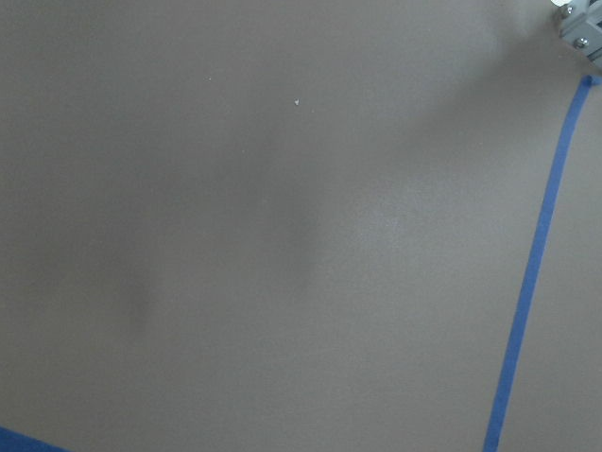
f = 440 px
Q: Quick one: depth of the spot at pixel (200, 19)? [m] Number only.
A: 0.255
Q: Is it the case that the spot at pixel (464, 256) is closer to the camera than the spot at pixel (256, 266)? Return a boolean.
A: false
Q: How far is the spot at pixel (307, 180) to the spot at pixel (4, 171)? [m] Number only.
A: 0.154
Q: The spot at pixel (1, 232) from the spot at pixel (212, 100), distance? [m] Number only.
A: 0.125
